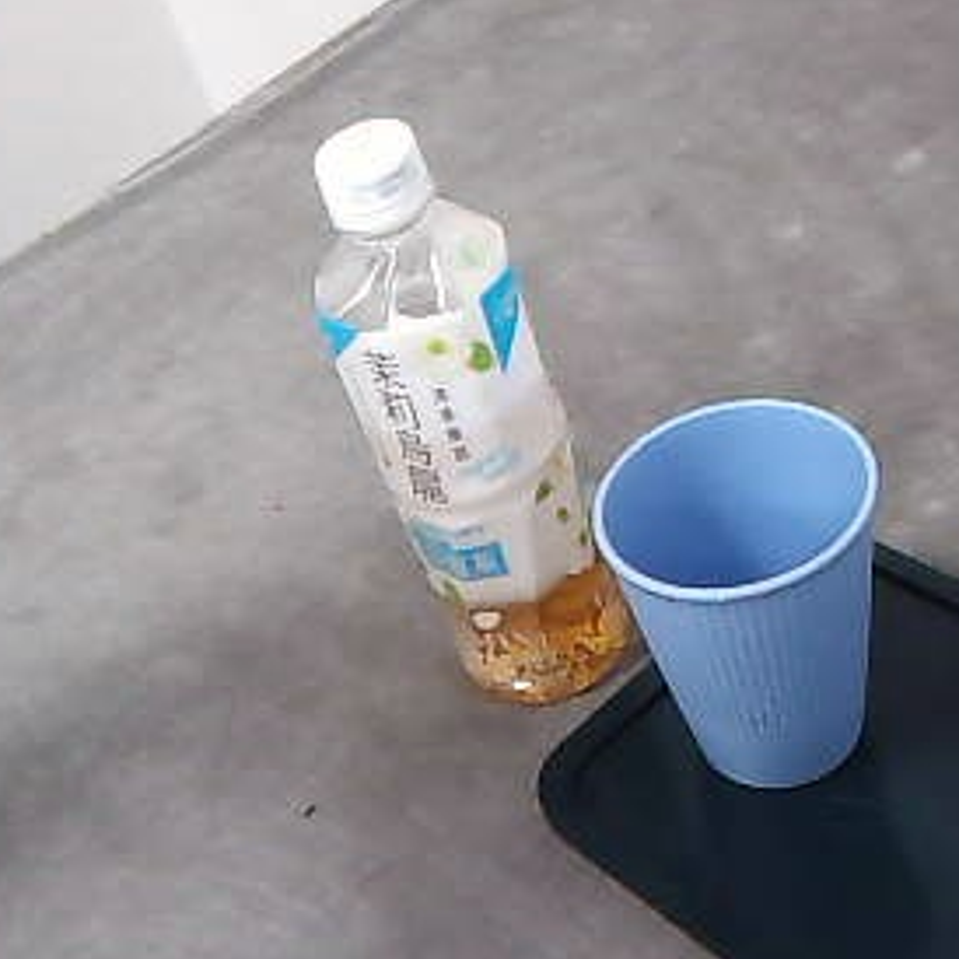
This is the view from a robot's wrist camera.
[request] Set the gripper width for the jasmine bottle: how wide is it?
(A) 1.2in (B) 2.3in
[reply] B
